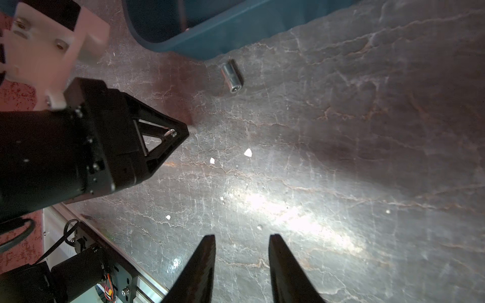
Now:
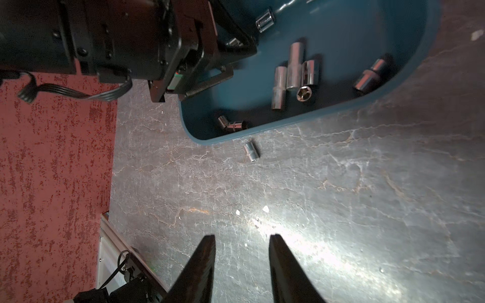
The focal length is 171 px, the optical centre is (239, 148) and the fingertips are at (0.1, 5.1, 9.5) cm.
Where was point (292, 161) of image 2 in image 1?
[285, 87]
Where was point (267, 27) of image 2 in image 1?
out of view
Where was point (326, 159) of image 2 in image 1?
[331, 79]
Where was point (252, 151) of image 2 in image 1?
[232, 75]
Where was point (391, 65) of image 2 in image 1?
out of view
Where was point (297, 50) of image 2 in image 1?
out of view
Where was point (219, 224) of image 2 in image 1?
[188, 178]
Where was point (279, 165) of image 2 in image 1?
[268, 93]
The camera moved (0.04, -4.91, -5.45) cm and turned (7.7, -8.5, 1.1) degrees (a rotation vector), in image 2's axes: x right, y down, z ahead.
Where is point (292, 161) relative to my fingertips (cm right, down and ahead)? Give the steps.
In image 1: (285, 87)
Lens distortion: small, but non-square pixels can throw off triangulation
Estimated depth ≈ 21.4 cm
Right of the camera = (x - centre x) × depth / focal length = (292 - 239) × 21.4 / 171 = 6.6 cm
Down from the camera = (y - centre y) × depth / focal length = (161 - 148) × 21.4 / 171 = 1.6 cm
From the fingertips = (right, down, depth) - fingertips = (6.6, 1.6, 21.4) - (0.1, 5.1, 9.5) = (6.5, -3.5, 11.9) cm
Between the fingers? no
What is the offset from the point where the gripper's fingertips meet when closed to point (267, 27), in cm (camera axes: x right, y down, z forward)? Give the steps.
In image 1: out of view, so can't triangulate
Estimated depth ≈ 22.2 cm
Right of the camera ≈ 3.7 cm
Down from the camera ≈ -14.7 cm
From the fingertips = (right, down, depth) - fingertips = (3.7, -14.7, 22.2) - (0.1, 5.1, 9.5) = (3.6, -19.8, 12.7) cm
Between the fingers? no
